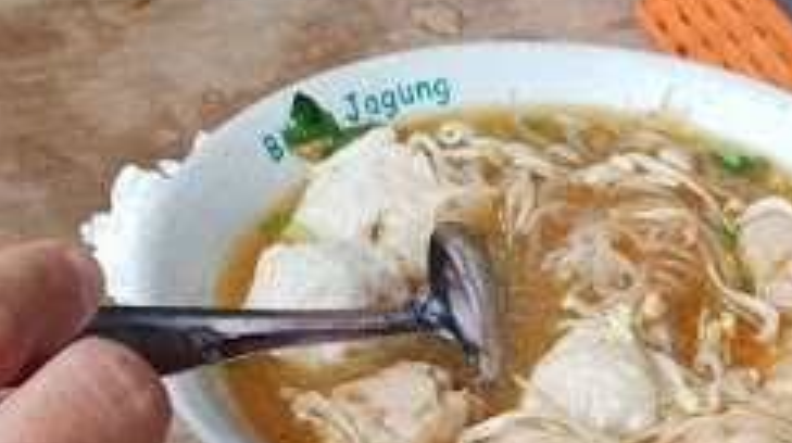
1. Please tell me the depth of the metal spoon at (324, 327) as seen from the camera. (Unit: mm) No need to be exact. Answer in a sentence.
The metal spoon at (324, 327) lies at roughly 522 mm from the camera.
